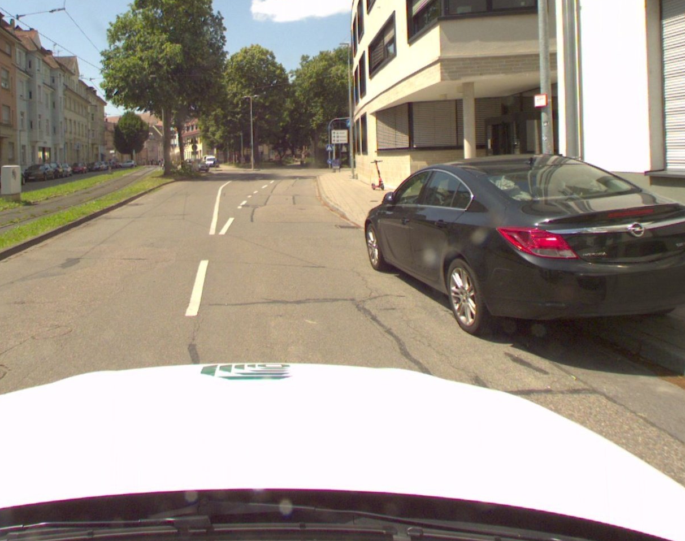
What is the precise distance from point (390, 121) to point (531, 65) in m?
9.02

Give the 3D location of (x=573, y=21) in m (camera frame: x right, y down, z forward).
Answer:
(3.56, -3.85, 8.83)

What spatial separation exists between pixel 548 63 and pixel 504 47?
5727mm

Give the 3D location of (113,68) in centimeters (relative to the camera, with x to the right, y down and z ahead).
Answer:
(-1623, -1392, 3513)

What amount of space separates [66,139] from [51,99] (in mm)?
10541

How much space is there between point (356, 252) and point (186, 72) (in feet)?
110

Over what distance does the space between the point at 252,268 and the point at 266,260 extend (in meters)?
0.77

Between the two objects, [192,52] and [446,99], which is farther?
[192,52]

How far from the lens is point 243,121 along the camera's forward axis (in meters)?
68.9

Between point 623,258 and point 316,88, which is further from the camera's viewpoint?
point 316,88

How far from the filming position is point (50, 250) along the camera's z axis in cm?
943

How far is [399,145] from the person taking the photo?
22.2 metres

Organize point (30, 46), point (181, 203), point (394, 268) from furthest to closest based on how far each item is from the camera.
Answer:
point (30, 46), point (181, 203), point (394, 268)

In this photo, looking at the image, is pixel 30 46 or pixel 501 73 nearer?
pixel 501 73

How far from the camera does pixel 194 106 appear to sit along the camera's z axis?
156 ft

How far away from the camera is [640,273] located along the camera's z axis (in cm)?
444

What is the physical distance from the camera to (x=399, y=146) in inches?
874

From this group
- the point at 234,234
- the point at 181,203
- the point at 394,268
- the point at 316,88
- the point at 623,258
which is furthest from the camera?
the point at 316,88

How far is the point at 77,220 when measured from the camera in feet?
43.9

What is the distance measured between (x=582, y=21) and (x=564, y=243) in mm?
6139

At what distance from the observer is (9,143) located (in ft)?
148

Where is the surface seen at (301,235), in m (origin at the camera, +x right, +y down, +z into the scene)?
(-0.87, -0.68, 11.06)

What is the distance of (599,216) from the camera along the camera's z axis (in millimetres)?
4395
